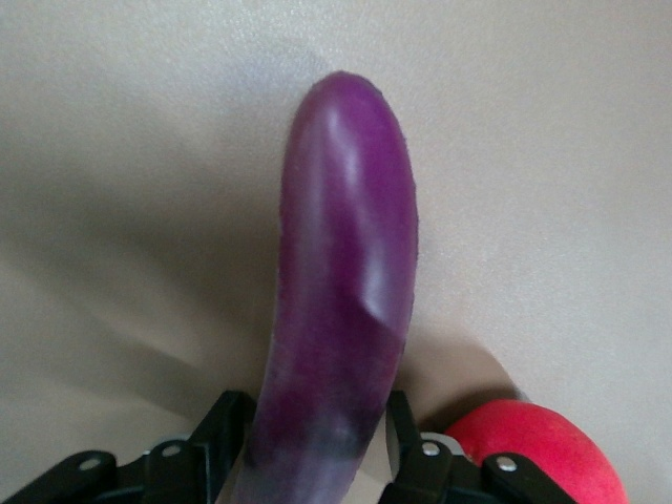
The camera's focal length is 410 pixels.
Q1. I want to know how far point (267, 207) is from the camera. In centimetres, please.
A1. 12.9

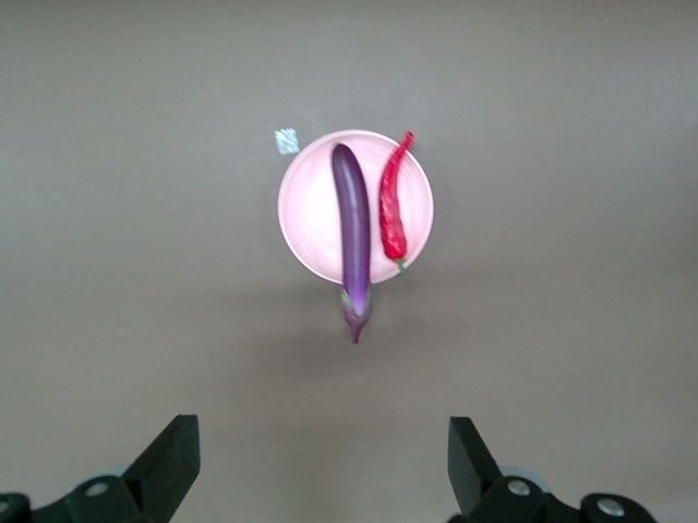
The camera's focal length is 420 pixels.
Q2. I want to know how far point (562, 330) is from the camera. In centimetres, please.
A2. 60.3

